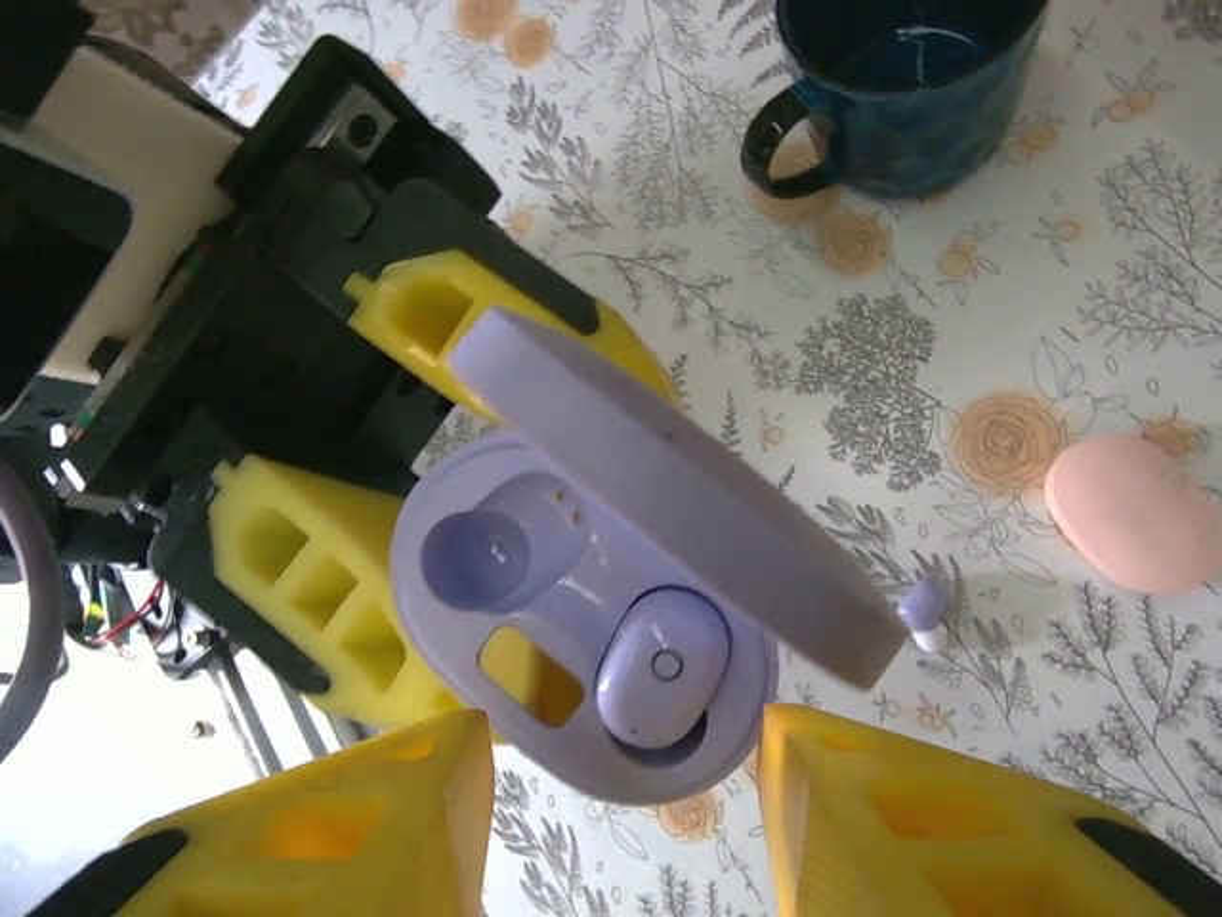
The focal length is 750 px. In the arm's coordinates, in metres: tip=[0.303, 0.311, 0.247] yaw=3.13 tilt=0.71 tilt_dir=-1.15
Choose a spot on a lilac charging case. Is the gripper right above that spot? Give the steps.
Lilac charging case: pixel (554, 524)
Spot straight below the gripper: (636, 736)
Offset right in the image: about -0.011 m
Offset up in the image: about 0.028 m
Image right, in the arm's axes = (cos(yaw), sin(yaw)) = (cos(3.13), sin(3.13)) = (-1.000, 0.012)
Image up, in the arm's axes = (-sin(yaw), cos(yaw)) = (-0.012, -1.000)
Move = offset right * image right + offset up * image up = -0.011 * (-1.000, 0.012) + 0.028 * (-0.012, -1.000) = (0.011, -0.028) m
Goal = tip + move = (0.303, 0.311) + (0.011, -0.028) = (0.314, 0.283) m
Length of the move = sqrt(0.011^2 + (-0.028)^2) = 0.030 m
Lined up (within 0.02 m)? 0.030 >= 0.02, so no
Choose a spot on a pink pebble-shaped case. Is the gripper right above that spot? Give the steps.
Pink pebble-shaped case: pixel (1142, 524)
Spot straight below the gripper: (636, 736)
Offset right in the image: about 0.116 m
Offset up in the image: about 0.039 m
Image right, in the arm's axes = (cos(yaw), sin(yaw)) = (cos(3.13), sin(3.13)) = (-1.000, 0.012)
Image up, in the arm's axes = (-sin(yaw), cos(yaw)) = (-0.012, -1.000)
Move = offset right * image right + offset up * image up = 0.116 * (-1.000, 0.012) + 0.039 * (-0.012, -1.000) = (-0.116, -0.038) m
Goal = tip + move = (0.303, 0.311) + (-0.116, -0.038) = (0.187, 0.273) m
Length of the move = sqrt((-0.116)^2 + (-0.038)^2) = 0.122 m
Lined up (within 0.02 m)? 0.122 >= 0.02, so no
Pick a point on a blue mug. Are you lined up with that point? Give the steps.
Blue mug: pixel (936, 52)
Spot straight below the gripper: (636, 736)
Offset right in the image: about 0.071 m
Offset up in the image: about 0.243 m
Image right, in the arm's axes = (cos(yaw), sin(yaw)) = (cos(3.13), sin(3.13)) = (-1.000, 0.012)
Image up, in the arm's axes = (-sin(yaw), cos(yaw)) = (-0.012, -1.000)
Move = offset right * image right + offset up * image up = 0.071 * (-1.000, 0.012) + 0.243 * (-0.012, -1.000) = (-0.074, -0.242) m
Goal = tip + move = (0.303, 0.311) + (-0.074, -0.242) = (0.229, 0.069) m
Length of the move = sqrt((-0.074)^2 + (-0.242)^2) = 0.253 m
Lined up (within 0.02 m)? 0.253 >= 0.02, so no
